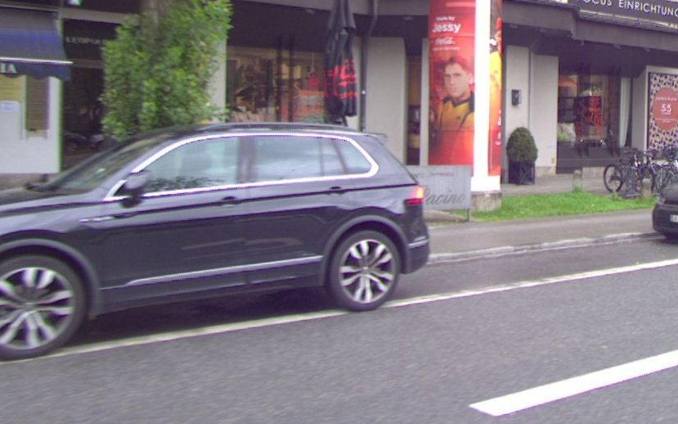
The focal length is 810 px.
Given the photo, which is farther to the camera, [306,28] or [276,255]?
[306,28]

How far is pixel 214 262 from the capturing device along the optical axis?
22.4 ft

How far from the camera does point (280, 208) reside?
7016 mm

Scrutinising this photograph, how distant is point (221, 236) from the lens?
6.81m

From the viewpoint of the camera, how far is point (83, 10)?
17.5 metres

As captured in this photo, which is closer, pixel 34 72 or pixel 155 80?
pixel 155 80

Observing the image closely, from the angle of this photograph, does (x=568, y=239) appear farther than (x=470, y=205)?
No

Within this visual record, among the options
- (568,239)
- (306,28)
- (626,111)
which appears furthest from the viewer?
(626,111)

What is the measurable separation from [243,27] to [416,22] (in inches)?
159

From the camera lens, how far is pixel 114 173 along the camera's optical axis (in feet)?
21.5

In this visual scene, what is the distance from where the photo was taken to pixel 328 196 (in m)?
7.27

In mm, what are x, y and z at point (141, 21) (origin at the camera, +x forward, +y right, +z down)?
(11906, -2688, -2564)

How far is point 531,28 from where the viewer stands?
20.4 meters

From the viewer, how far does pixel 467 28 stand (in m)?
14.5

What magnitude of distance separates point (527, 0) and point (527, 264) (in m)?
11.3

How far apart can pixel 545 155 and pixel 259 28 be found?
9117 mm

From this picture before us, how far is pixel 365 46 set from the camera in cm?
2018

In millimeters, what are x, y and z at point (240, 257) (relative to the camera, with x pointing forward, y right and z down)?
(6935, -765, 342)

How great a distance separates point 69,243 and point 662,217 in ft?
27.9

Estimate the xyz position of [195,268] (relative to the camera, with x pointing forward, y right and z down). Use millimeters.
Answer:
(6691, -1068, 410)

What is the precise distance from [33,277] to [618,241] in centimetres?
843

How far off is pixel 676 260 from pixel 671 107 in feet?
57.2

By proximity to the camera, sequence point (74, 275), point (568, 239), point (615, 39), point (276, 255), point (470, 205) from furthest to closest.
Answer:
point (615, 39), point (470, 205), point (568, 239), point (276, 255), point (74, 275)
